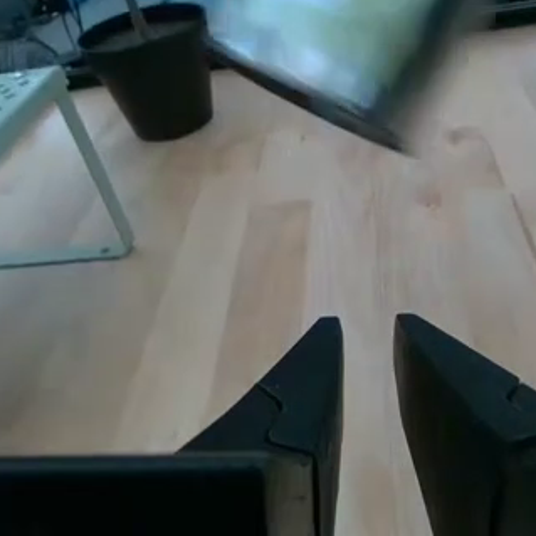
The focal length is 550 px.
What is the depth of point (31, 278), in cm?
39.7
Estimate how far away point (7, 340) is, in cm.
35.0
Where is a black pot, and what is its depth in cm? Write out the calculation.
Location: (152, 71)
Edge pixels: (102, 82), (207, 65)
Apparent span = sqrt((207 - 102)**2 + (82 - 65)**2) = 106 px
True span ~ 9.6 cm
Depth = focal length * true span / apparent span = 550 * 9.6 / 106 = 49.8 cm
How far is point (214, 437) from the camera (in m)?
0.06
